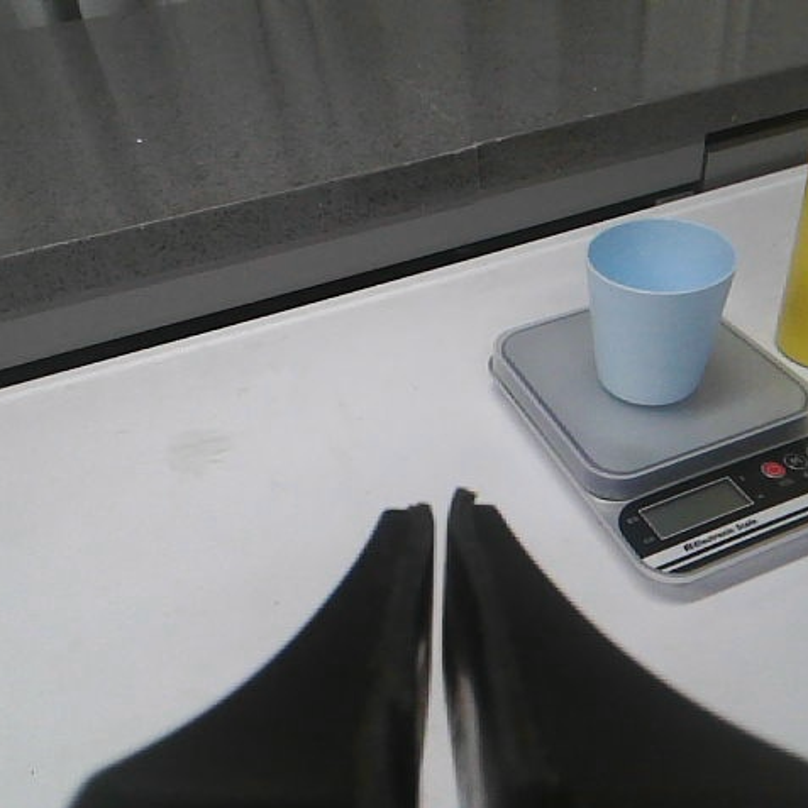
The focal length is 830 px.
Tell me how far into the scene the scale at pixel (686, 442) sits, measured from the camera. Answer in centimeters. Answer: 43.7 centimeters
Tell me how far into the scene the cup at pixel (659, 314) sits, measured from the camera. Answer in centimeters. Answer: 40.9 centimeters
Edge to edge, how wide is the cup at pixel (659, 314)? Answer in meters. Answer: 0.066 meters
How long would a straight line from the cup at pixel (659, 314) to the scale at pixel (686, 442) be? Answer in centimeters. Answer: 7.5 centimeters
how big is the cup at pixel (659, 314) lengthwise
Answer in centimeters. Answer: 10.1 centimeters
